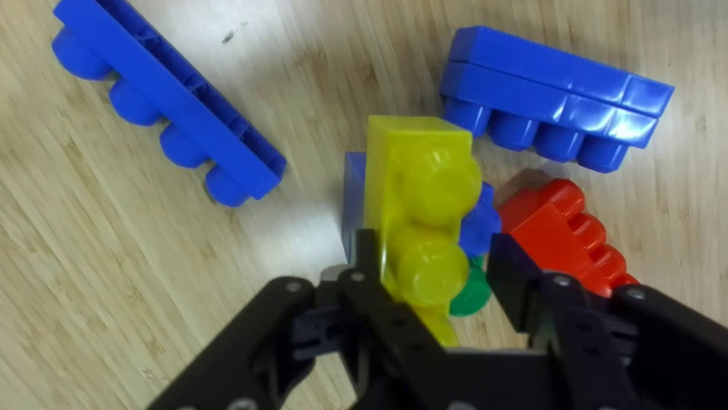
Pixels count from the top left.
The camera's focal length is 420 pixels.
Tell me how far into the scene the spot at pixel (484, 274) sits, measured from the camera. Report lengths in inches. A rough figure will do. 8
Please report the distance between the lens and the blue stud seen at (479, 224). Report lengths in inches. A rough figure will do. 7
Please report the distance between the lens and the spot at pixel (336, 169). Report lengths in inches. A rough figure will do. 10
